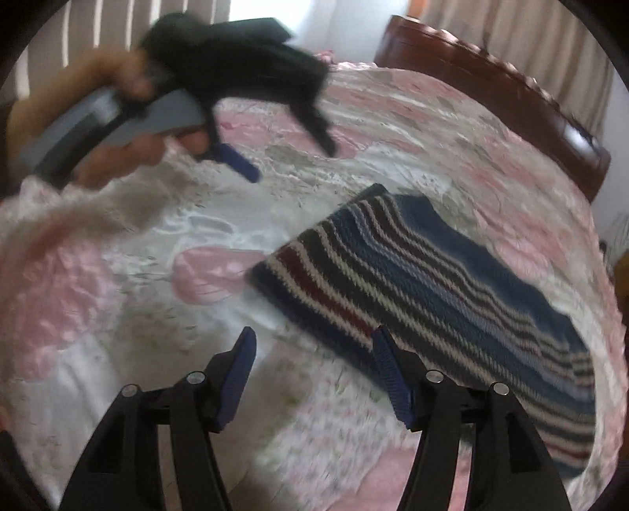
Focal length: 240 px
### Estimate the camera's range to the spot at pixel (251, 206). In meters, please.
approximately 0.260 meters

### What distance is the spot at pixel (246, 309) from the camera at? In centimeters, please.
approximately 18.2 centimeters

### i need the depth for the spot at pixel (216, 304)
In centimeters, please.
approximately 18.0 centimeters

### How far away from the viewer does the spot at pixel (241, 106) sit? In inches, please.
approximately 17.4 inches

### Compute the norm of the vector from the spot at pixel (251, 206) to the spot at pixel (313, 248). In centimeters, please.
approximately 9.0 centimeters

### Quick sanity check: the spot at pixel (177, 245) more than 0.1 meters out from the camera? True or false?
true

